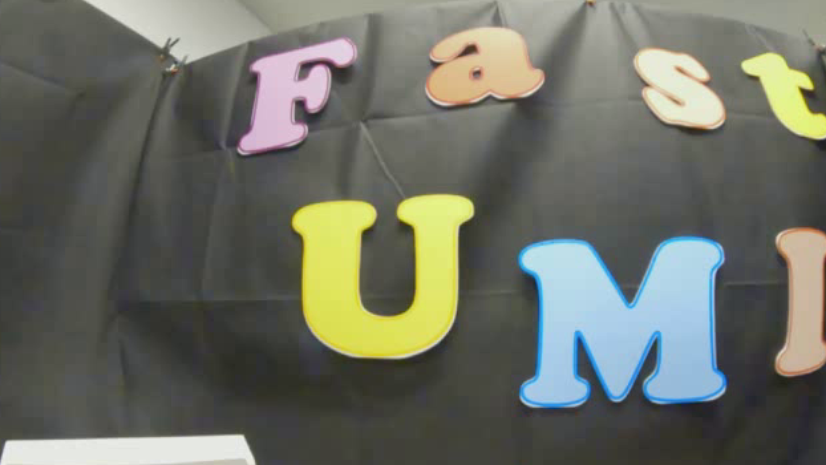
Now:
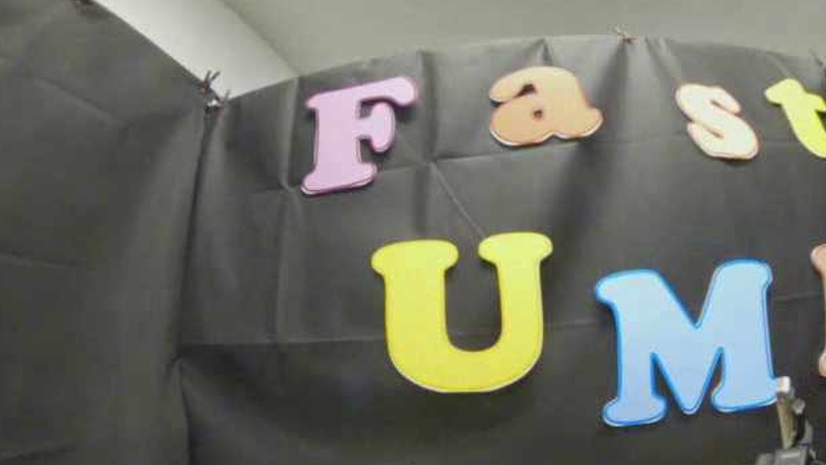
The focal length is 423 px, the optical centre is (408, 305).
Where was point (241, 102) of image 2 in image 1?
[194, 67]
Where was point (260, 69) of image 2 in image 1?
[231, 34]
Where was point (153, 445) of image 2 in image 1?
[89, 399]
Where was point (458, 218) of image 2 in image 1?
[382, 179]
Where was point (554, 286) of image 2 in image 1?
[475, 252]
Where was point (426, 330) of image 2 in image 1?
[340, 292]
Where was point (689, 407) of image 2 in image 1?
[617, 394]
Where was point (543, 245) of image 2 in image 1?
[465, 208]
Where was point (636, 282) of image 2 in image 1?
[565, 252]
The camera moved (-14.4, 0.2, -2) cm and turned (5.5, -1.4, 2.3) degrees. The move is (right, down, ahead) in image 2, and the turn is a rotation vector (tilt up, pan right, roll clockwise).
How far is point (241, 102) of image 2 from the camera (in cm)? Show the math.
Match in image 1: (194, 67)
Lens distortion: too large to triangulate
Depth by eye ≈ 108.6 cm
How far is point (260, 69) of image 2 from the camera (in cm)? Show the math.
Match in image 1: (231, 34)
Lens distortion: too large to triangulate
Depth by eye ≈ 194.2 cm
